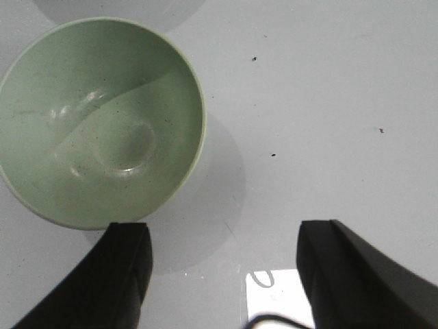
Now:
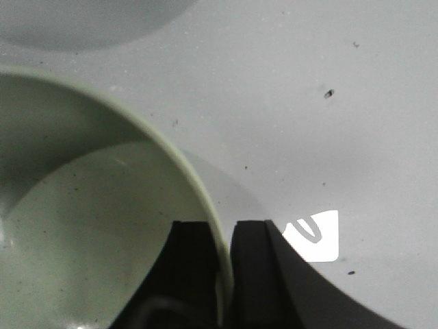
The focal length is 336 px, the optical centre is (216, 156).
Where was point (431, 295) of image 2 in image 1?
[322, 170]
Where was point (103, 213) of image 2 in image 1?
[132, 122]
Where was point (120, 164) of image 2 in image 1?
[144, 95]
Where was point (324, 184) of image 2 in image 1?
[255, 106]
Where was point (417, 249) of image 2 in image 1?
[310, 142]
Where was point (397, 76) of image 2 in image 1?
[288, 52]
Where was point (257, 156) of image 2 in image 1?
[219, 92]
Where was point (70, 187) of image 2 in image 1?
[114, 108]
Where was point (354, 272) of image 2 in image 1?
[276, 156]
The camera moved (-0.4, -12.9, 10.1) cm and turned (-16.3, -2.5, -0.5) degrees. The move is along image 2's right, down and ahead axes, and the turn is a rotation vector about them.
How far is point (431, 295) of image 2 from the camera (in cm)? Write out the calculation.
Same point in image 1: (322, 170)
Lens distortion: small
Corrected for the turn = (322, 170) rotated by (16.3, 2.5, 0.5) degrees = (342, 73)
Disparity in y = 73 − 295 = -222 px
Pixels from centre = 73 − 156 = -83 px
Depth = (focal length × move down − pixels from centre × move ahead) / disparity = (336 × (-12.9) − (-83) × 10.1) / (-222) = (-4334.4 − (-838.3)) / (-222) = -3496.1 / (-222) = 15.7 cm
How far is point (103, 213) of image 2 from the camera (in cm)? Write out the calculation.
Same point in image 1: (132, 122)
Lens distortion: small
Corrected for the turn = (132, 122) rotated by (16.3, 2.5, 0.5) degrees = (143, 20)
Disparity in y = 20 − 213 = -193 px
Pixels from centre = 20 − 156 = -136 px
Depth = (focal length × move down − pixels from centre × move ahead) / disparity = (336 × (-12.9) − (-136) × 10.1) / (-193) = (-4334.4 − (-1373.6)) / (-193) = -2960.8 / (-193) = 15.3 cm
